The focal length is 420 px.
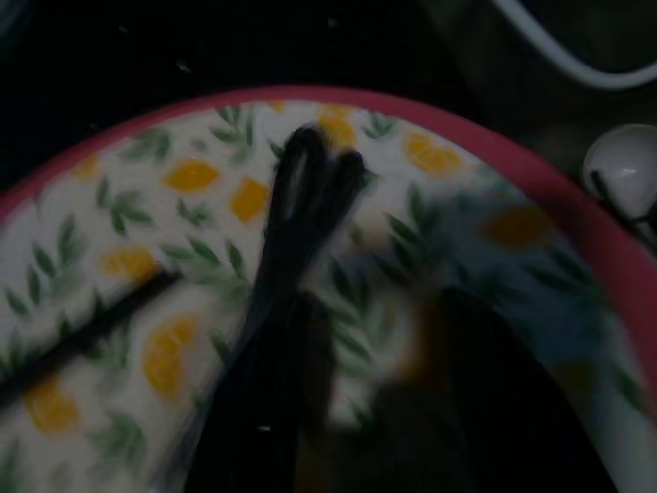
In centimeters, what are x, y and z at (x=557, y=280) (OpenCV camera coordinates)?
(6.1, 1.0, 11.2)

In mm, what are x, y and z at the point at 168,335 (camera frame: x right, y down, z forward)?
(-50, 27, 128)

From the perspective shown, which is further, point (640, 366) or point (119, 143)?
point (119, 143)

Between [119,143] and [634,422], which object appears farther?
[119,143]

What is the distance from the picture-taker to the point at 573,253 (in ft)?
0.39

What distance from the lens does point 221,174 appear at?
5.78 inches

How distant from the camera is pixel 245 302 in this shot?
0.410 feet

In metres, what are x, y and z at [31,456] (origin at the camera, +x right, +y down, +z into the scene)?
(-0.083, 0.058, 0.116)

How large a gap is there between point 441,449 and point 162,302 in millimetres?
91

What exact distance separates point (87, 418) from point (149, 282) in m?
0.04

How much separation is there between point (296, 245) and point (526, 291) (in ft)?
0.22

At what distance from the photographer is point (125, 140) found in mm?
144

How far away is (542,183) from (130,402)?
0.446 feet

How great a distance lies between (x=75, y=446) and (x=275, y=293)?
70mm

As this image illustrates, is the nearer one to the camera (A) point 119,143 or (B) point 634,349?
(B) point 634,349

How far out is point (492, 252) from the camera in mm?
124

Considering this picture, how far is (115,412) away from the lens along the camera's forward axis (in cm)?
12.1

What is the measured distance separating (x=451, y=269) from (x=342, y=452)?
2.30 inches

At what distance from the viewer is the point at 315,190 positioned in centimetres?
12.9

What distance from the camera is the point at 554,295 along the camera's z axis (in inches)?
4.28

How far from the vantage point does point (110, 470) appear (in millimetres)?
112
